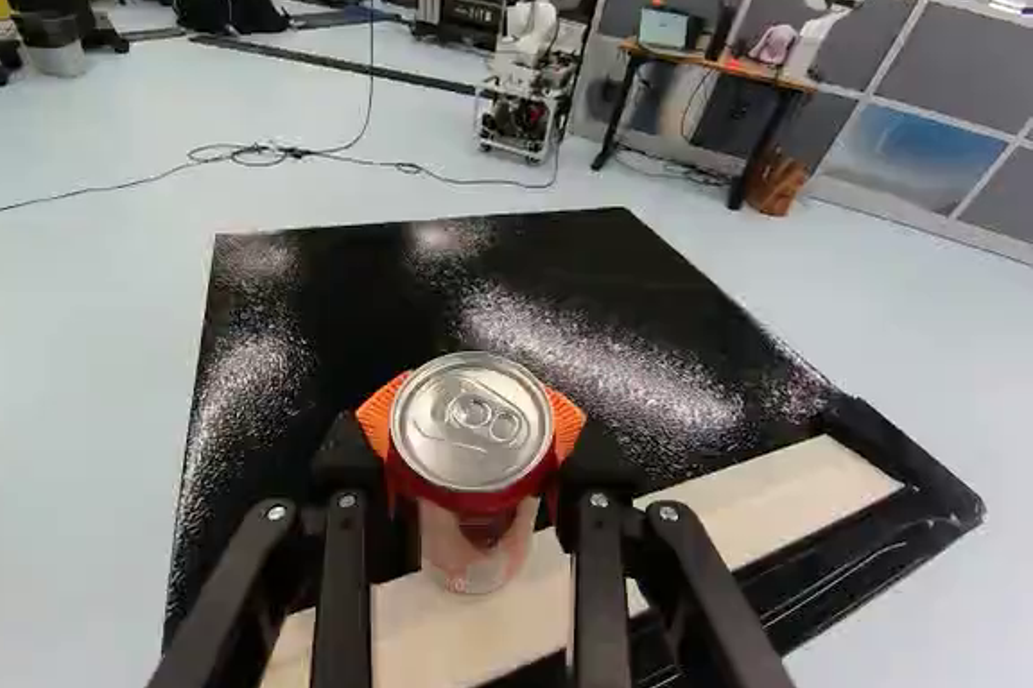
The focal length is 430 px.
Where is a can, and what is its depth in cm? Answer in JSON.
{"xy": [488, 414], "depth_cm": 15.1}
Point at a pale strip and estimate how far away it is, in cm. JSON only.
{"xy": [442, 642], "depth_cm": 19.7}
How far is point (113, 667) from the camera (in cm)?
75.1
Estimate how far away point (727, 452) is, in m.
0.295
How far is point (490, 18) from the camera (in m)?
5.057
